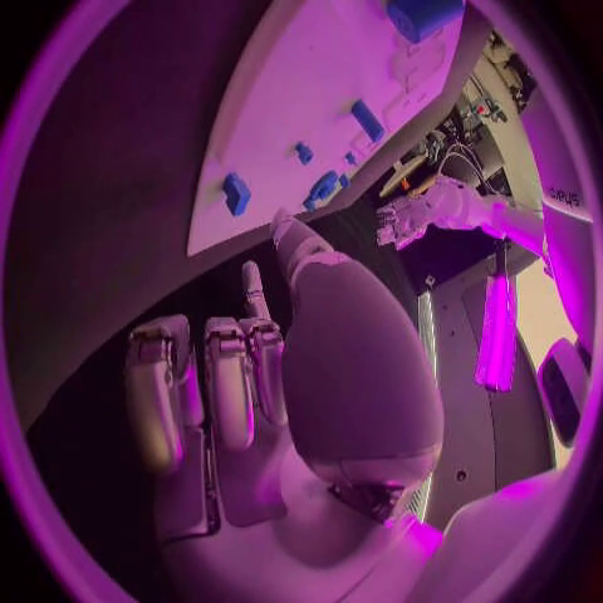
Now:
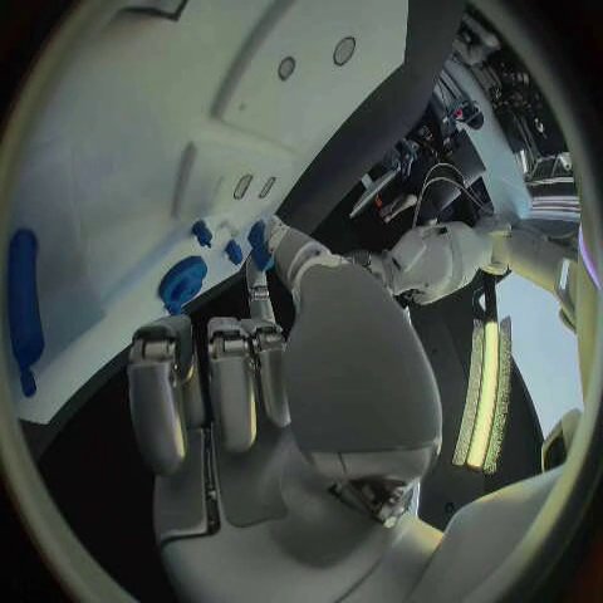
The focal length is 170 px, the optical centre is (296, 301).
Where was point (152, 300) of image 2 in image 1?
[305, 192]
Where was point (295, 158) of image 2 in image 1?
[385, 138]
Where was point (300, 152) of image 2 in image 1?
[388, 135]
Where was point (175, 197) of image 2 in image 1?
[358, 137]
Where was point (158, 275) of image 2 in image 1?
[322, 174]
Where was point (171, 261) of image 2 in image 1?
[329, 169]
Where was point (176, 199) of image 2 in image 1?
[358, 138]
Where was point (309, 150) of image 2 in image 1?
[391, 135]
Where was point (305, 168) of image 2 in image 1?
[384, 144]
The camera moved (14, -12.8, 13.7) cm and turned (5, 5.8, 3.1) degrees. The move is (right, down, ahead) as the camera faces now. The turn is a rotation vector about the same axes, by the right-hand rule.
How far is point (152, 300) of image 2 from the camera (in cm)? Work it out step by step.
Match in image 1: (305, 192)
Lens distortion: too large to triangulate
Depth by eye ≈ 14.8 cm
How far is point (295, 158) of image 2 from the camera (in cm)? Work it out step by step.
Match in image 1: (385, 138)
Lens distortion: too large to triangulate
Depth by eye ≈ 15.7 cm
